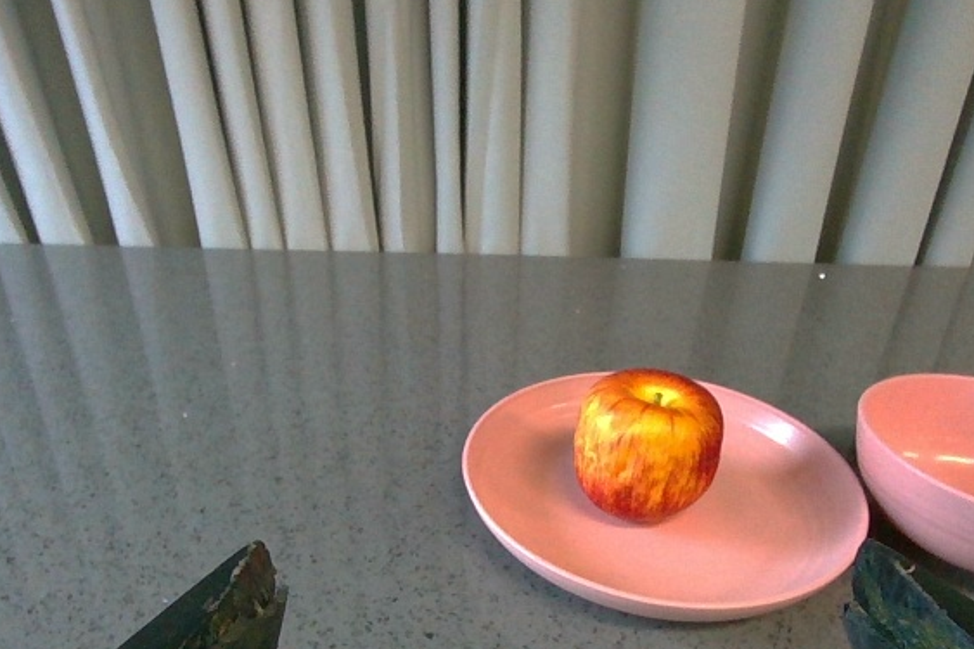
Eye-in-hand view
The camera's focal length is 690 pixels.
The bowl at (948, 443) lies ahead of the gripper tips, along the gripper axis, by 236 mm.
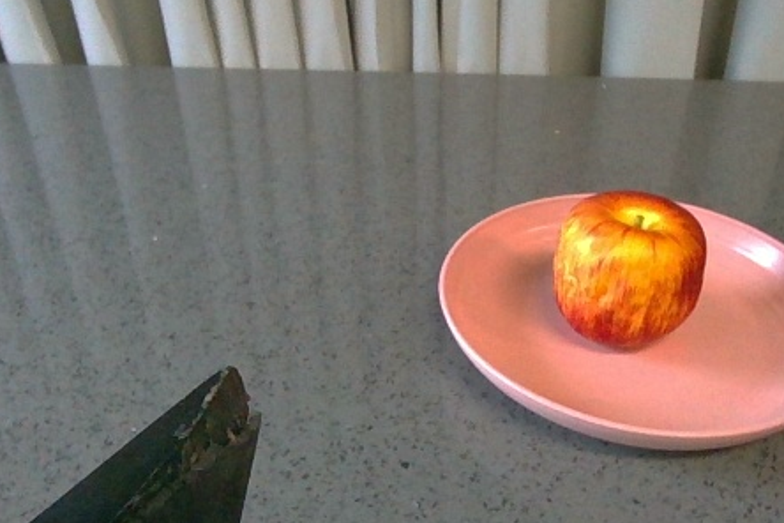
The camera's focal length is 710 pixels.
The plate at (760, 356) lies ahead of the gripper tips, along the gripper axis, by 180 mm.
